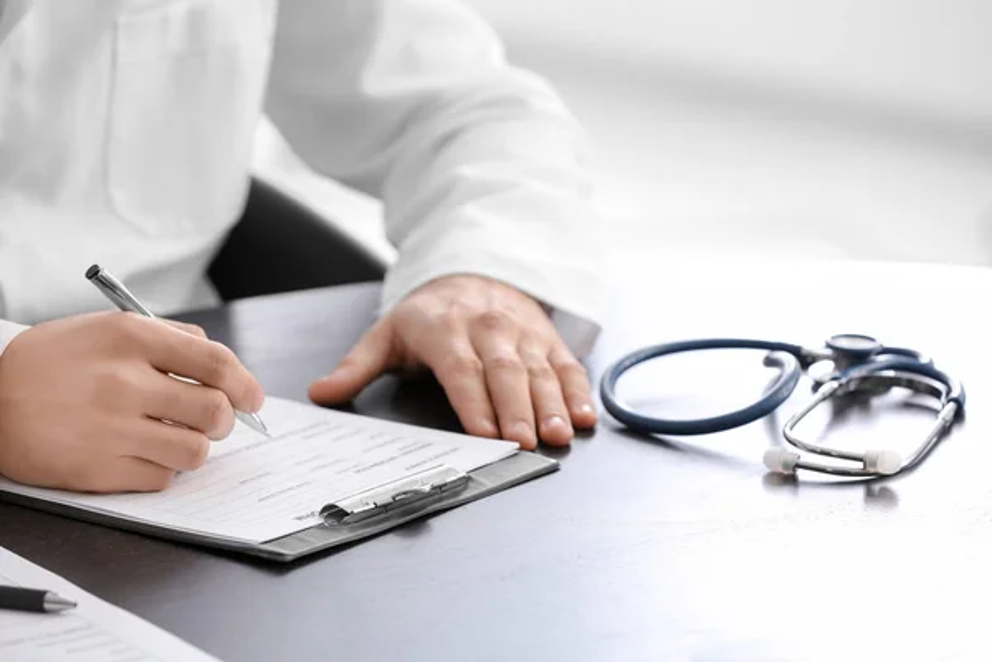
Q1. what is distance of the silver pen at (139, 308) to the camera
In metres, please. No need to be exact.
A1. 1.2 metres.

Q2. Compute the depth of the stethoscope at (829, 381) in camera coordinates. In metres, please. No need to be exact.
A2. 1.3 metres.

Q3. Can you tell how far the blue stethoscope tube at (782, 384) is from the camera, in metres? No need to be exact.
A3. 1.2 metres.

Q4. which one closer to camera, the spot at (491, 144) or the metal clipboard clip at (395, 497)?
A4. The metal clipboard clip at (395, 497).

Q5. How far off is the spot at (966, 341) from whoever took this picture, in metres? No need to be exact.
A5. 1.4 metres.

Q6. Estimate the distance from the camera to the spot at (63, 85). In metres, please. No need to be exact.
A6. 1.5 metres.

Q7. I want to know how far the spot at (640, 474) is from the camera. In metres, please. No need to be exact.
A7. 1.2 metres.

